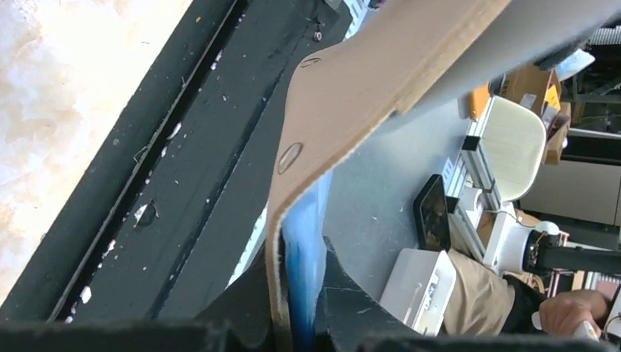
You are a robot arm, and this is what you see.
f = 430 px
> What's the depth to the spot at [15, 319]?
9.6 inches
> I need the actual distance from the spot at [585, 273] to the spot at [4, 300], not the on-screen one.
39.2 inches
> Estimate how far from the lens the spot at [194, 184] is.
13.0 inches
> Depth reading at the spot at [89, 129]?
10.3 inches
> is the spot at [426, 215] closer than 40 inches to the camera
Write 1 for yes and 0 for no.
1
